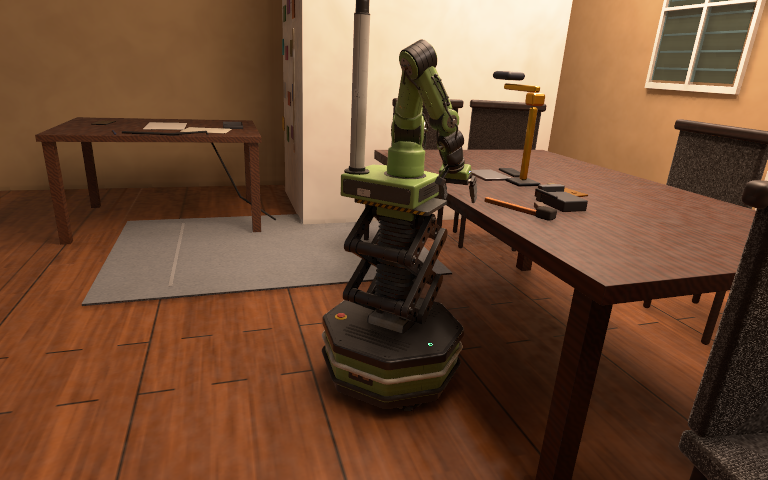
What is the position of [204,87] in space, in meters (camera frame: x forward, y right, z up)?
(4.412, -1.637, 1.391)

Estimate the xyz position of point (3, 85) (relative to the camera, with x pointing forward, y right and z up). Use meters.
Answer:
(3.955, -3.111, 1.263)

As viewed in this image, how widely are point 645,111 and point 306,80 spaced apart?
302.5cm

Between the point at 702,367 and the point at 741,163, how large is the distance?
90.8 cm

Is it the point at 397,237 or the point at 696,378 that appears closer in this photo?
the point at 397,237

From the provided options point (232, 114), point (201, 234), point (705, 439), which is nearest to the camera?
point (705, 439)

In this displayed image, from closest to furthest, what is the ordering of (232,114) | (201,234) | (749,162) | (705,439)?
(705,439) → (749,162) → (201,234) → (232,114)

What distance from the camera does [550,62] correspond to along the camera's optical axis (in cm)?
388.1

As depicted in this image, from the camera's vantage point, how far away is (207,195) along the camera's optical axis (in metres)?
4.403

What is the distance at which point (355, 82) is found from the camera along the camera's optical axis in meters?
1.596

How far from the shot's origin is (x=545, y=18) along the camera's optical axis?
12.277 feet

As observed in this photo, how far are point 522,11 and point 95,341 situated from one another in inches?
139.06

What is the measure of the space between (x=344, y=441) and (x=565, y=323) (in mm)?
1384

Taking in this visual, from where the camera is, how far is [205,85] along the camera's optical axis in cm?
440.9

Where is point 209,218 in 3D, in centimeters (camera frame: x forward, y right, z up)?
(372.1, -134.2, 16.5)

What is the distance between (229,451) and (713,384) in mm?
1356

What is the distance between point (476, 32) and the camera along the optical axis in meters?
3.612

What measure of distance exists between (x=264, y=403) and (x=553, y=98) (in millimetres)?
3385

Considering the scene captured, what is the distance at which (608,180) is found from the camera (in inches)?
87.17

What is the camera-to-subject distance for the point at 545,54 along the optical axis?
3.844m

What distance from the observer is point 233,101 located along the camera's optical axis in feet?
14.850

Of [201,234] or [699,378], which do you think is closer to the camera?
[699,378]

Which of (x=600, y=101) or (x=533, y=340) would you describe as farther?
(x=600, y=101)
